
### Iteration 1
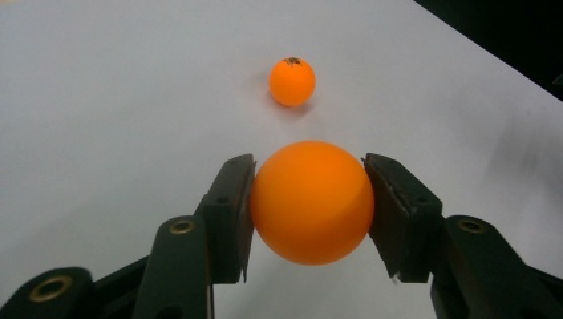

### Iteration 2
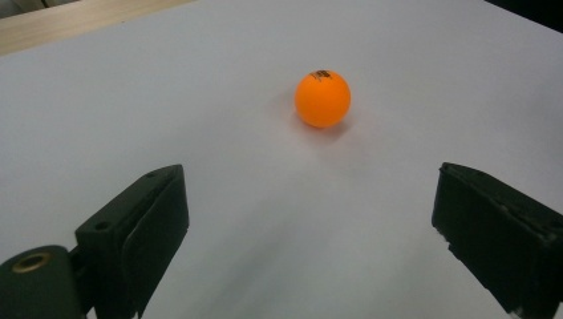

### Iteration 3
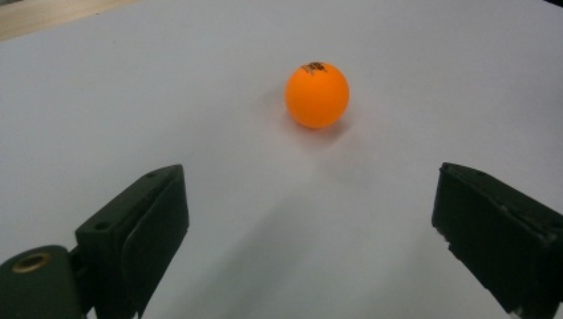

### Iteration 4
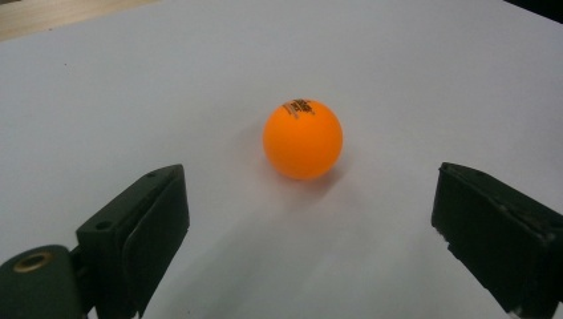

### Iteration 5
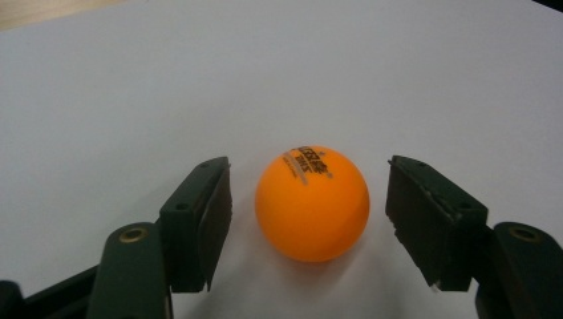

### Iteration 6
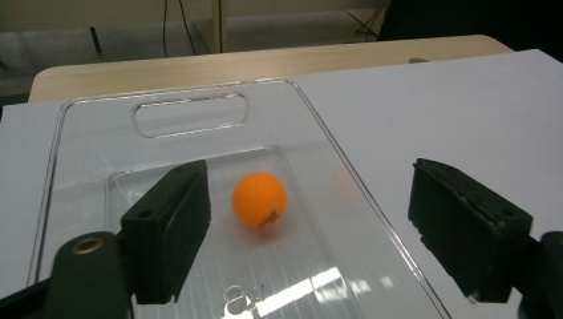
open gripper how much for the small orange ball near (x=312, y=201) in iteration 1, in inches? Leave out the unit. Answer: 1.3
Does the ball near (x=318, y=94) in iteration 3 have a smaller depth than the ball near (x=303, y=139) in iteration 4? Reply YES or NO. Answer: NO.
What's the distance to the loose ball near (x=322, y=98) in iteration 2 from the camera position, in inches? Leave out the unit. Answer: 7.5
